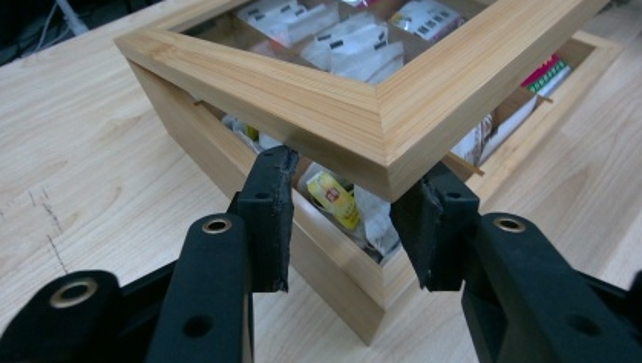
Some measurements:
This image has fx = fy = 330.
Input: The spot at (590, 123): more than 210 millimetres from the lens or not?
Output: yes
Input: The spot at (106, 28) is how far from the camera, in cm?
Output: 38.6 centimetres
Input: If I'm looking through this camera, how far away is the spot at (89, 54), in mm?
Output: 355 millimetres
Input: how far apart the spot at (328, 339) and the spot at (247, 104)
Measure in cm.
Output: 13.8 centimetres
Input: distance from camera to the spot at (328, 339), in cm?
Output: 18.3 centimetres
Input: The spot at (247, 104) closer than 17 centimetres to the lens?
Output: yes
